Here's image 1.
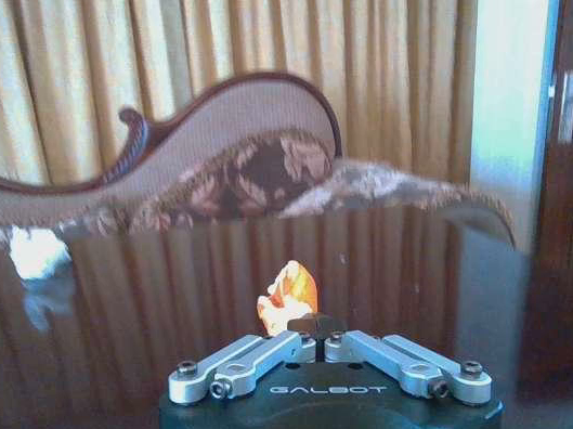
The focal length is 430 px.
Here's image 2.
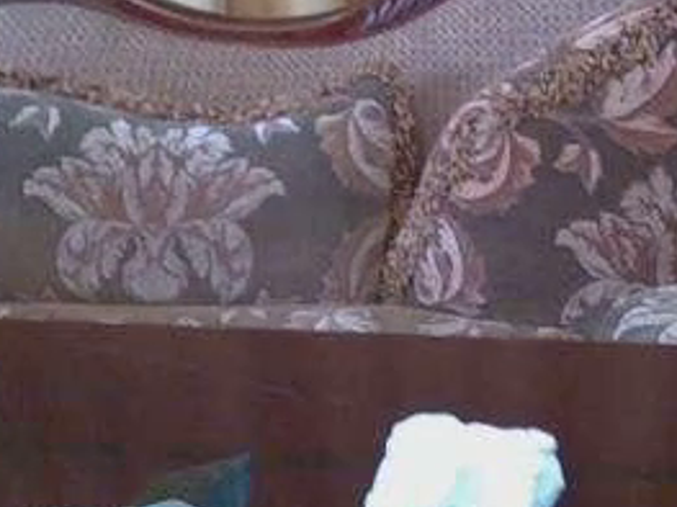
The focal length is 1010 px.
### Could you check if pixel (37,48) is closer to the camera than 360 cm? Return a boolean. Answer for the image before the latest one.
True

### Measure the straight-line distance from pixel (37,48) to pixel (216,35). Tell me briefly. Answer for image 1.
About 81 cm, straight-line.

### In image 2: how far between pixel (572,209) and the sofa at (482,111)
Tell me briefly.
About 16 cm, straight-line.

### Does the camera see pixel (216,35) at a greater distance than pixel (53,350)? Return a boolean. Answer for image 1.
True

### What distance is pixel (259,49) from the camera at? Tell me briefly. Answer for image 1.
Roughly 218 cm.

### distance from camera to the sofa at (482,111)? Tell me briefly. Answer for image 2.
Roughly 122 cm from the viewpoint.

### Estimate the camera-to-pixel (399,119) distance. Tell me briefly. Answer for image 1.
It's roughly 235 cm from the lens.

